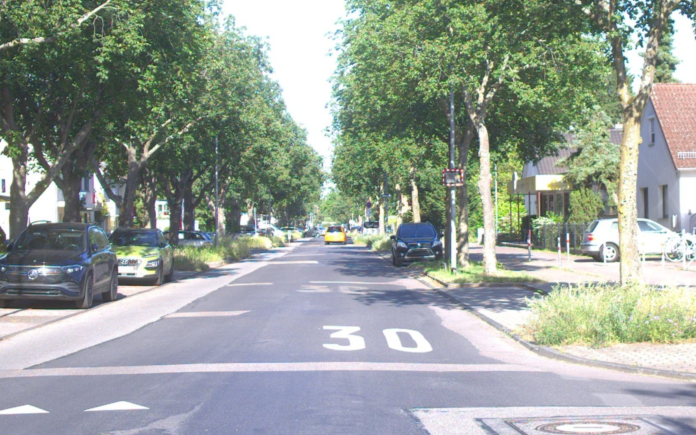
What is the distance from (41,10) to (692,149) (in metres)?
29.9

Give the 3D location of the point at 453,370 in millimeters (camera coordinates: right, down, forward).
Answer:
(1077, 1558, 14803)

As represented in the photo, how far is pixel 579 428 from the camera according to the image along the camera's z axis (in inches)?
405

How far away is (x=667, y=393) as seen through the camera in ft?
42.8

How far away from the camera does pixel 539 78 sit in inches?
1633

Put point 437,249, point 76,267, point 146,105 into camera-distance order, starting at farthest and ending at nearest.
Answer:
point 437,249 > point 146,105 > point 76,267

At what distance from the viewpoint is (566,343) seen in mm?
17434

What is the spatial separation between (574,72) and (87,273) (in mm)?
14154

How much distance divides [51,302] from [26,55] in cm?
671

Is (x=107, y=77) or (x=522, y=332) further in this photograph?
(x=107, y=77)

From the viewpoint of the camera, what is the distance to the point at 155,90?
34.4 meters

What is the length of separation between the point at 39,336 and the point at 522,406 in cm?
1046

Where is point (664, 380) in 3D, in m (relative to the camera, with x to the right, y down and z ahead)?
(3.12, 1.59, 14.25)

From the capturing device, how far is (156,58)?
3644cm

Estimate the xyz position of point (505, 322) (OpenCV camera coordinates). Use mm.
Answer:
(2461, 1629, 22561)

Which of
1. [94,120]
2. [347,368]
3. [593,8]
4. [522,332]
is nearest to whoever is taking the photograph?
[347,368]

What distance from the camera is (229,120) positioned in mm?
61557

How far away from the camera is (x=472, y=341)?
19164 mm

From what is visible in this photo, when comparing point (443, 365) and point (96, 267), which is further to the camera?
point (96, 267)

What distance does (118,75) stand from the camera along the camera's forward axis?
34.2m

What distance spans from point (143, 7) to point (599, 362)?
20.6m

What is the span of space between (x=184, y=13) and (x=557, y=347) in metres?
21.3

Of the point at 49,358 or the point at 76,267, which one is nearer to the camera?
the point at 49,358
